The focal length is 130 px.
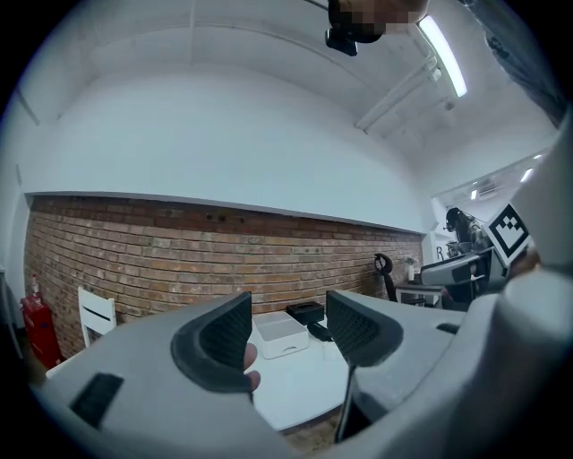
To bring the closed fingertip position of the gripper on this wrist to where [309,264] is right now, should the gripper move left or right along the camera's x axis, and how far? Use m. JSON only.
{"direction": "right", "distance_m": 0.135}

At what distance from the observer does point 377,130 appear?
1.678 metres

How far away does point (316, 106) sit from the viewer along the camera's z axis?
1.169 meters

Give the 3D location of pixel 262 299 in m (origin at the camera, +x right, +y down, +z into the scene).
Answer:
(-0.147, 0.431, 0.718)

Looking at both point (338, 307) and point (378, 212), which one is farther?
point (378, 212)

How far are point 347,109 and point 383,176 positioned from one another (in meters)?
1.060

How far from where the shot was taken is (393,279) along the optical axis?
125.1 cm

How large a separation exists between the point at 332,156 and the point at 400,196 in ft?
4.028

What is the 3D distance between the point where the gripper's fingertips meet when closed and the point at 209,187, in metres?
0.681

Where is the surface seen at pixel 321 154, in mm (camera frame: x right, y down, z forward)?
(266, -561, 983)

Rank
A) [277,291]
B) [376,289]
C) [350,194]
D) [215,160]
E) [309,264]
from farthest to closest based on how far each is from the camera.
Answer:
[376,289] > [350,194] > [309,264] > [277,291] > [215,160]

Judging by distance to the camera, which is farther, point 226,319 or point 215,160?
point 215,160

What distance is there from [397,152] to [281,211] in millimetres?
2657

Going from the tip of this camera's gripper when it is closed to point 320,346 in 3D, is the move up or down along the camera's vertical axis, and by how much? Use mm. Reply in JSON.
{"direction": "down", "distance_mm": 464}

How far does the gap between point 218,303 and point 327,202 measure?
89.5 cm

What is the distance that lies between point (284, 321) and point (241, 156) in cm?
90.6

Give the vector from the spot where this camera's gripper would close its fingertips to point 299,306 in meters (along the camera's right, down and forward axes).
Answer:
(0.060, 0.435, 0.635)

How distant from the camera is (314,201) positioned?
84.5 centimetres

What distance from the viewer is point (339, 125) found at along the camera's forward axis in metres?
1.238

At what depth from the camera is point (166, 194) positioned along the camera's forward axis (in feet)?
1.681

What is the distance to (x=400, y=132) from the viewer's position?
63.09 inches

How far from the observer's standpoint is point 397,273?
1.310 meters

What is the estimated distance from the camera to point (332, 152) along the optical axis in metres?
1.048

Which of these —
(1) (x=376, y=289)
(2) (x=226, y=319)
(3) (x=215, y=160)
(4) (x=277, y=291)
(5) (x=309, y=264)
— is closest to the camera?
(2) (x=226, y=319)

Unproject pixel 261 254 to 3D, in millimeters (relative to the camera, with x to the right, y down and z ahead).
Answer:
(-156, 170, 782)

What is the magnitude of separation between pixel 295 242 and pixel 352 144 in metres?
1.208

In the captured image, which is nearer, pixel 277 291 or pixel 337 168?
pixel 277 291
